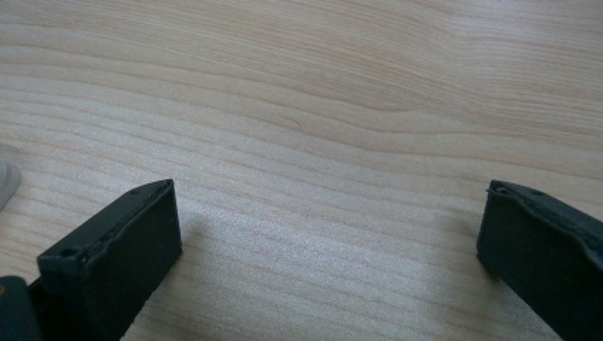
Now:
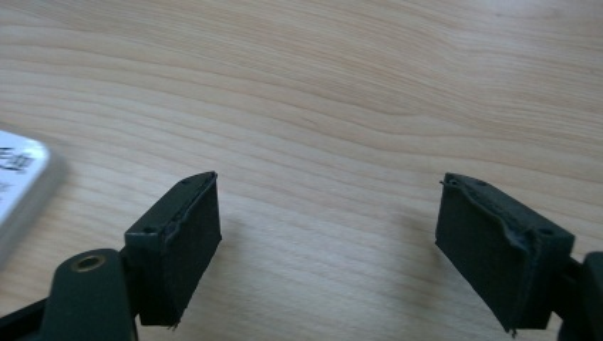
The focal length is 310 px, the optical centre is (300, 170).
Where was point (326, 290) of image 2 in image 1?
[308, 314]
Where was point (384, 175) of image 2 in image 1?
[375, 179]
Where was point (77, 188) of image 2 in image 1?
[29, 201]
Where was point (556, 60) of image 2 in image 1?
[565, 46]
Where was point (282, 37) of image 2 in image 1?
[262, 28]
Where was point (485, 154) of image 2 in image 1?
[488, 152]
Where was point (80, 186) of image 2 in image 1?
[32, 199]
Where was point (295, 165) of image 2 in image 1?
[274, 170]
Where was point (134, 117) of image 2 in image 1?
[96, 119]
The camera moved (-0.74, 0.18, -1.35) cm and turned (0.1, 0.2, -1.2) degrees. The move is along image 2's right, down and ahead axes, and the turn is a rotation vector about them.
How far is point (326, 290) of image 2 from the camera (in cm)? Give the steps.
Match in image 1: (308, 314)
Lens distortion: small
With the camera's turn undone = (308, 314) rotated by (-0.1, -0.2, 1.2) degrees = (304, 315)
Parallax in y = 315 - 290 = 25 px
Pixels from centre = 315 - 170 = 145 px
Depth = (focal length * move down - pixels from centre * move ahead) / parallax = (310 * 0.18 - 145 * (-1.35)) / 25 = (55.8 - (-195.75)) / 25 = 251.55 / 25 = 10.1 cm
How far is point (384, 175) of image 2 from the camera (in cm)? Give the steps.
Match in image 1: (375, 179)
Lens distortion: small
With the camera's turn undone = (375, 179) rotated by (-0.1, -0.2, 1.2) degrees = (374, 181)
Parallax in x = 374 - 384 = -10 px
Pixels from centre = 374 - 300 = 74 px
Depth = (focal length * move right - pixels from centre * move ahead) / parallax = (310 * (-0.74) - 74 * (-1.35)) / (-10) = (-229.4 - (-99.9)) / (-10) = -129.5 / (-10) = 12.9 cm
